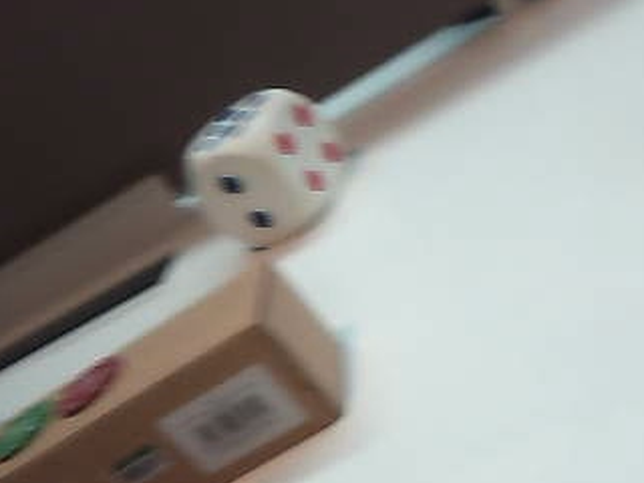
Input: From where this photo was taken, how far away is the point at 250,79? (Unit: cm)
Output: 78.4 cm or so.
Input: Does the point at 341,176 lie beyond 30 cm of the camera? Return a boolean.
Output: True
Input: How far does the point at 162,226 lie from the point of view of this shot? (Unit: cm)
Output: The point at 162,226 sits about 82.9 cm away.
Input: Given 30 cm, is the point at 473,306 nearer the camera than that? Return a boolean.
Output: False
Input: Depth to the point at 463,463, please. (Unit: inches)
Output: About 13.8 in.
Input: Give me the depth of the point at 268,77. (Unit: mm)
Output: Around 780 mm.
